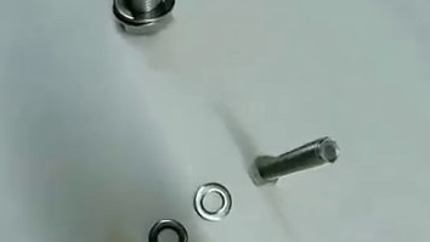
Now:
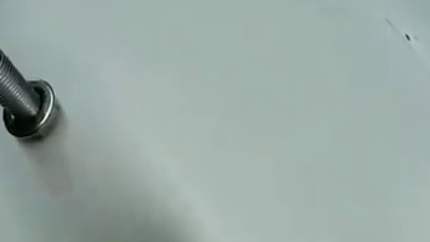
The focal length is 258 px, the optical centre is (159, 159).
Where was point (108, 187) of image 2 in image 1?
[216, 90]
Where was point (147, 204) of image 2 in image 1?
[252, 112]
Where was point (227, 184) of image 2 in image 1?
[317, 110]
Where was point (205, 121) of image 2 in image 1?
[299, 55]
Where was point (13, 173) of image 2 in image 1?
[109, 65]
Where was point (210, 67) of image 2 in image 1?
[301, 16]
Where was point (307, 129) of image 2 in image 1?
[372, 86]
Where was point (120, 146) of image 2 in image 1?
[229, 57]
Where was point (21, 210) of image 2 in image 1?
[114, 102]
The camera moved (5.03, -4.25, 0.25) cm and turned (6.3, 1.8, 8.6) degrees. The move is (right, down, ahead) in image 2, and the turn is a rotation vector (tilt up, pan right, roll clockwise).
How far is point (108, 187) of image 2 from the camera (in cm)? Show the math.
In image 1: (216, 90)
Lens distortion: small
Without the rotation = (216, 90) rotated by (-6.3, -1.8, -8.6) degrees = (198, 113)
Shift in x = 198 - 108 = 90 px
Pixels from centre = 198 - 159 = 39 px
Depth = (focal length × move right - pixels from centre × move ahead) / shift = (258 × 5.03 - 39 × 0.25) / 90 = (1297.74 - 9.75) / 90 = 1287.99 / 90 = 14.3 cm
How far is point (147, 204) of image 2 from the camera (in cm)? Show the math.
In image 1: (252, 112)
Lens distortion: too large to triangulate
Depth by eye ≈ 13.6 cm
